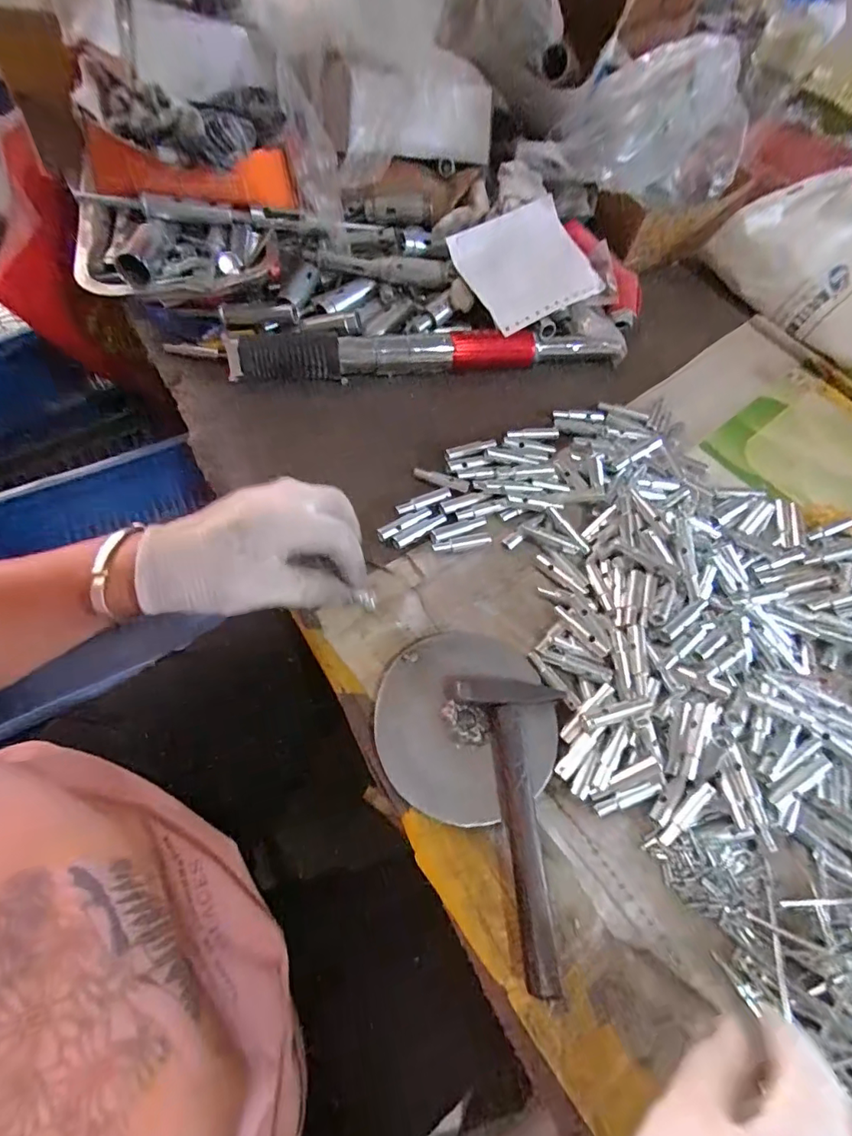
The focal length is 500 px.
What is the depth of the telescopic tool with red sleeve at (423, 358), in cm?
48.7
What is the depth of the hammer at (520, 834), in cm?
32.2
